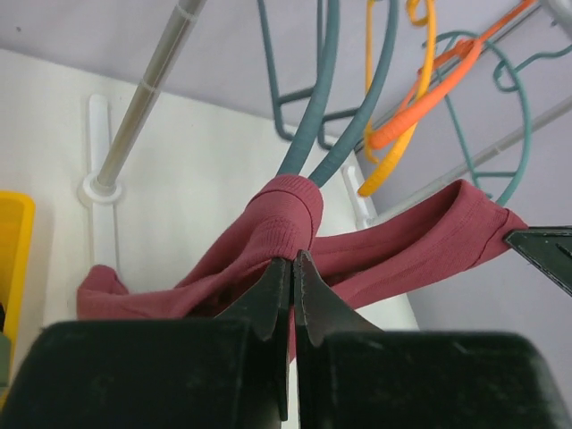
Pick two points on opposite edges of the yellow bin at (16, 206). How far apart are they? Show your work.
Actual size ≈ 17.2 cm
Edge pixels: (17, 193), (17, 335)
Apparent size = 335 - 193 = 142 px
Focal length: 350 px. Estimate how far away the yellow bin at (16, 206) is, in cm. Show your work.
Depth = focal length · actual size / apparent size = 350 · 17.2 / 142 = 42.4 cm
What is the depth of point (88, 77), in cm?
63.0
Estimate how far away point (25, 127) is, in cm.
52.8
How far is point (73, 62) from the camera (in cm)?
61.8
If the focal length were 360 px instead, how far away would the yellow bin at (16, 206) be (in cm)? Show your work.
Depth = focal length · actual size / apparent size = 360 · 17.2 / 142 = 43.6 cm
